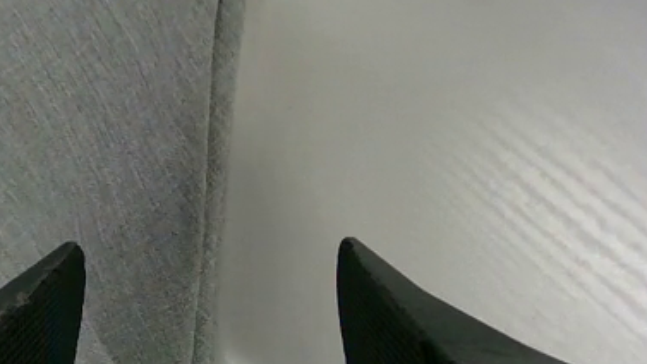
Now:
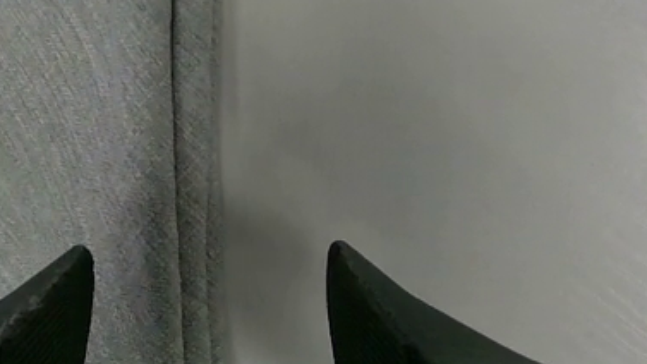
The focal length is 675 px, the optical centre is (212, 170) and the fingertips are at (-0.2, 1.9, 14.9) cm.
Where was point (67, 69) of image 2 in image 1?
[102, 49]
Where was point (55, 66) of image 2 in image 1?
[88, 44]
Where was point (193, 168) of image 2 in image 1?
[219, 140]
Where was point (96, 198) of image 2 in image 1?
[131, 159]
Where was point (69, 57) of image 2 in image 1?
[105, 38]
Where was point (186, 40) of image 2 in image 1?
[225, 36]
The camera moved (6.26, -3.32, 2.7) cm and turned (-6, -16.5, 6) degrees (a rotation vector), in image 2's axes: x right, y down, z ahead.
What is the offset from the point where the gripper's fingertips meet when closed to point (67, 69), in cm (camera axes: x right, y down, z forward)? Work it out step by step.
Same point in image 1: (102, 49)
Lens distortion: small
Without the rotation = (102, 49) rotated by (6, 16.5, -6) degrees = (281, -23)
Shift in x = 281 - 67 = 214 px
Pixels from centre = 281 - 212 = 69 px
Depth = (focal length * move right - pixels from centre * move ahead) / shift = (675 * 6.26 - 69 * 2.7) / 214 = (4225.5 - 186.3) / 214 = 4039.2 / 214 = 18.9 cm
Right of the camera = (x - centre x) * depth / focal length = (67 - 212) * 18.9 / 675 = -4.1 cm
Down from the camera = (y - centre y) * depth / focal length = (69 - 170) * 18.9 / 675 = -2.8 cm
From the fingertips = (right, down, depth) - fingertips = (-4.1, -2.8, 18.9) - (-0.2, 1.9, 14.9) = (-3.9, -4.7, 4.0) cm
Between the fingers? no
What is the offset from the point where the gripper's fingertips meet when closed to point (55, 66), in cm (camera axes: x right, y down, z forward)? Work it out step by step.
Same point in image 1: (88, 44)
Lens distortion: small
Without the rotation = (88, 44) rotated by (6, 16.5, -6) degrees = (267, -25)
Shift in x = 267 - 55 = 212 px
Pixels from centre = 267 - 212 = 55 px
Depth = (focal length * move right - pixels from centre * move ahead) / shift = (675 * 6.26 - 55 * 2.7) / 212 = (4225.5 - 148.5) / 212 = 4077 / 212 = 19.2 cm
Right of the camera = (x - centre x) * depth / focal length = (55 - 212) * 19.2 / 675 = -4.5 cm
Down from the camera = (y - centre y) * depth / focal length = (66 - 170) * 19.2 / 675 = -3.0 cm
From the fingertips = (right, down, depth) - fingertips = (-4.5, -3.0, 19.2) - (-0.2, 1.9, 14.9) = (-4.3, -4.9, 4.3) cm
Between the fingers? no
